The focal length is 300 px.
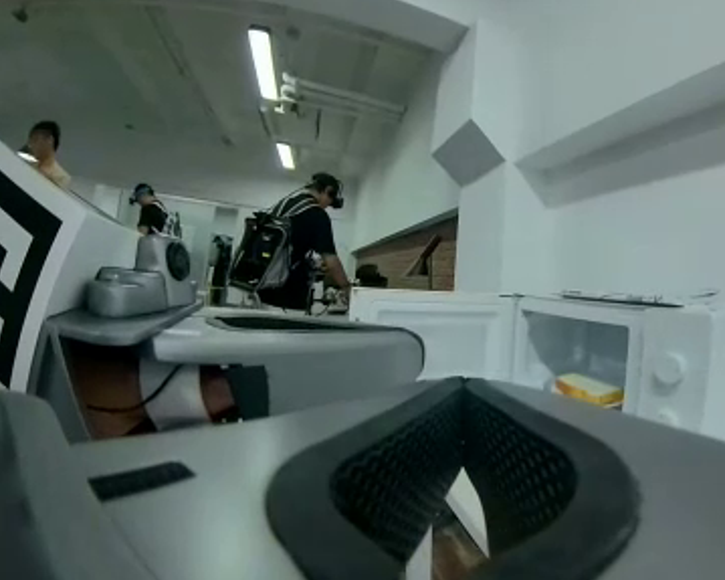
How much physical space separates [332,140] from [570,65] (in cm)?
446.0

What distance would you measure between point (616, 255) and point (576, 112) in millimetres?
440

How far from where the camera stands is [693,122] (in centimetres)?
36.6

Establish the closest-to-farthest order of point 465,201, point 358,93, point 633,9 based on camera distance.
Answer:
point 633,9
point 465,201
point 358,93

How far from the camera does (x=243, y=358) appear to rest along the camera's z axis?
9.5 cm

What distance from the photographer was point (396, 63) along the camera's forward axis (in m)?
2.586

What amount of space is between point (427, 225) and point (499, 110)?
127.5 centimetres

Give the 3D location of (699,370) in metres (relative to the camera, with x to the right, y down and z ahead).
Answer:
(0.363, 0.117, 0.210)

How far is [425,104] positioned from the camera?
2.255 metres

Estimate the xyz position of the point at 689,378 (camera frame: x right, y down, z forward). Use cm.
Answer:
(35.9, 12.8, 22.2)

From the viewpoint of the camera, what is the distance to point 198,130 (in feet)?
15.887

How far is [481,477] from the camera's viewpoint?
0.097 meters

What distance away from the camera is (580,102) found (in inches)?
23.21

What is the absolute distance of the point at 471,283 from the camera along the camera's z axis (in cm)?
116.9

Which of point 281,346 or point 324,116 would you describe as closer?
point 281,346

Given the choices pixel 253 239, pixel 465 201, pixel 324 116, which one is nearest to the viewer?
pixel 465 201

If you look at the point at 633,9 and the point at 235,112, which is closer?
the point at 633,9

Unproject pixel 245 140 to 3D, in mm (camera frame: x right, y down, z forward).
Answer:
(-2107, -2397, 4980)

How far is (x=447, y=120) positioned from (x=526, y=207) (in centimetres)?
53.5

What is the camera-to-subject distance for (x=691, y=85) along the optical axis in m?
0.289

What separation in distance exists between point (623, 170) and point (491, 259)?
544 millimetres

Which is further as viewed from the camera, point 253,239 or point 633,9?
point 253,239

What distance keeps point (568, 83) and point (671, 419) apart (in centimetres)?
90.9
